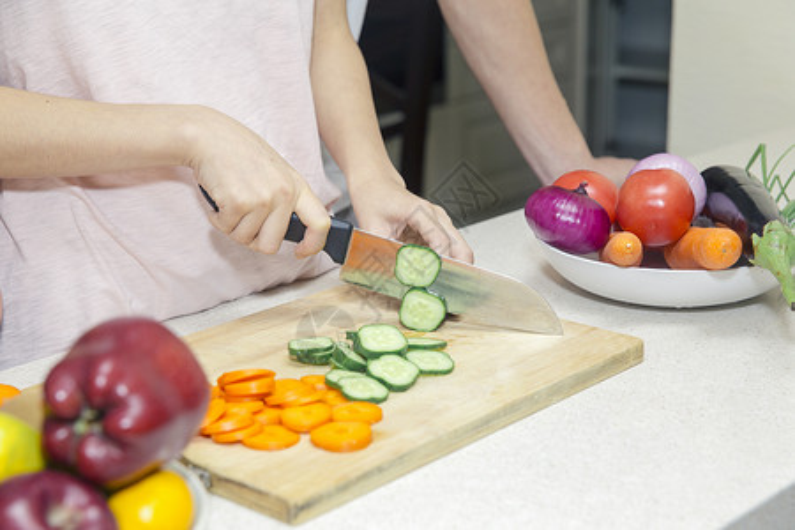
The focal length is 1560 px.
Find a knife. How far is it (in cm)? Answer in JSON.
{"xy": [451, 278], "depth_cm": 144.9}
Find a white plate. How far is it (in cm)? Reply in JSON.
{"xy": [659, 281], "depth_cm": 144.2}
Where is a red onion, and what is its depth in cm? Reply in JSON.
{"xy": [567, 219], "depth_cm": 146.2}
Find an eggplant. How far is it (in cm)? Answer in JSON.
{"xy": [739, 202], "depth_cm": 145.6}
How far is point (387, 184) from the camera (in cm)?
158.6
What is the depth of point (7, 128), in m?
1.348
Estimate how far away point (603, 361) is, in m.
1.338
